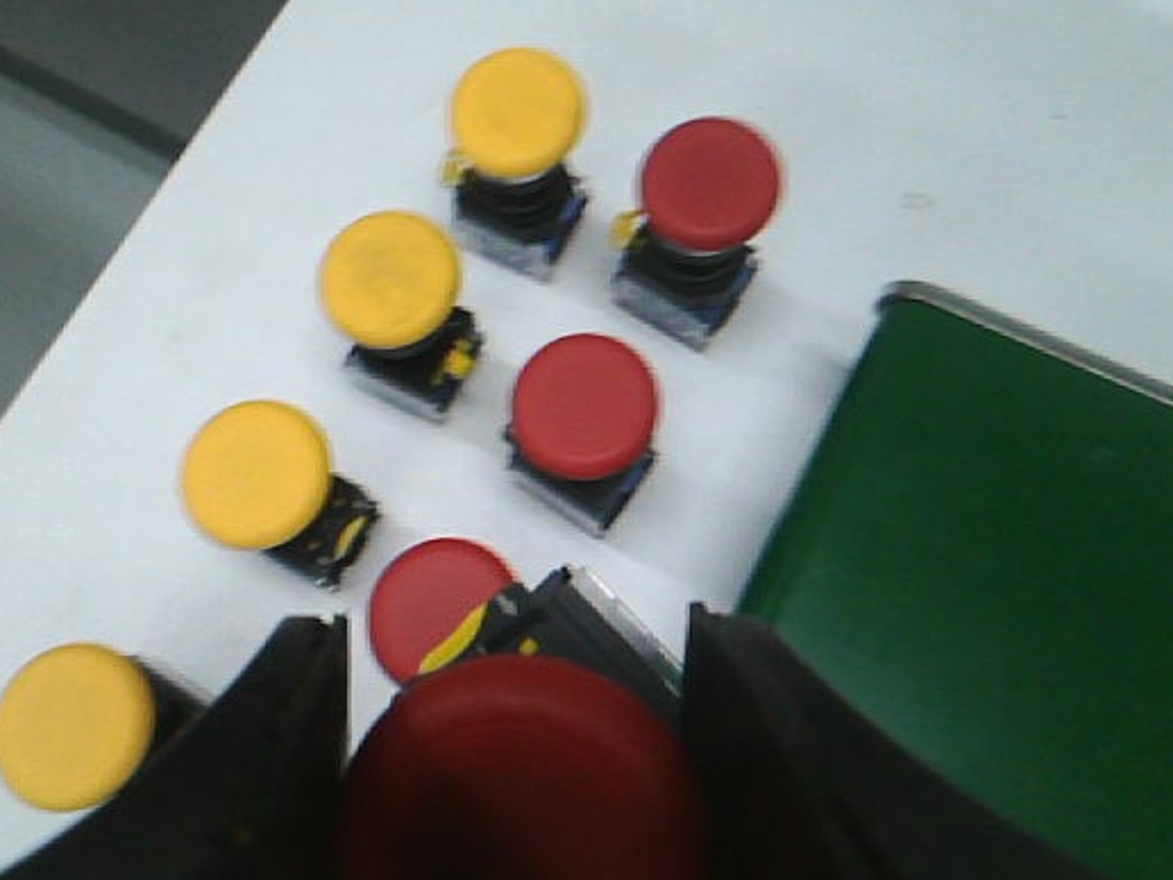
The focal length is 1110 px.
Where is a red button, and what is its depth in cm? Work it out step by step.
Location: (586, 395)
Opposite edges: (584, 334), (584, 479)
Size in pixels = 479 - 334 = 145 px
Physical size ≈ 3.7 cm
Depth = focal length * physical size / size in pixels = 1110 * 3.7 / 145 = 28.3 cm
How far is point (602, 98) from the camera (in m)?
0.386
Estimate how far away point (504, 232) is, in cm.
34.6
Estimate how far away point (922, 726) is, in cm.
25.8
